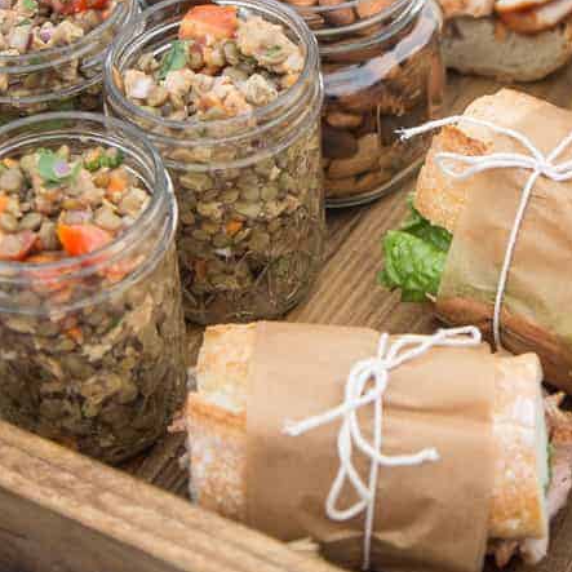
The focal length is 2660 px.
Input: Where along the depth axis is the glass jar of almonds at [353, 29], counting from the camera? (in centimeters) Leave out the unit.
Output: 95
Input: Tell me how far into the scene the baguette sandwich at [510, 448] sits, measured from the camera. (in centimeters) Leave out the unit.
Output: 83
